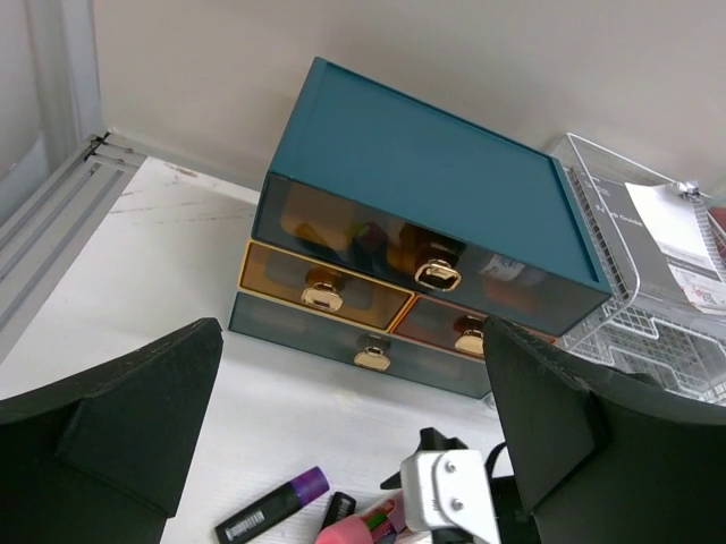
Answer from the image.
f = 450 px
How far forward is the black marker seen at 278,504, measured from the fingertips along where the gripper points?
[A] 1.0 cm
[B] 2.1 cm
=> A
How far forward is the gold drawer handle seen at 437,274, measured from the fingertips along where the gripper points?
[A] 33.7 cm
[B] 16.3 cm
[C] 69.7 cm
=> B
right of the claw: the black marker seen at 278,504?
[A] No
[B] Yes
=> A
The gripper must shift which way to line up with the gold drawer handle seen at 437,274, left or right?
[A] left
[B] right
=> B
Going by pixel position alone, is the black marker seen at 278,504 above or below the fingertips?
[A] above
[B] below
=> B
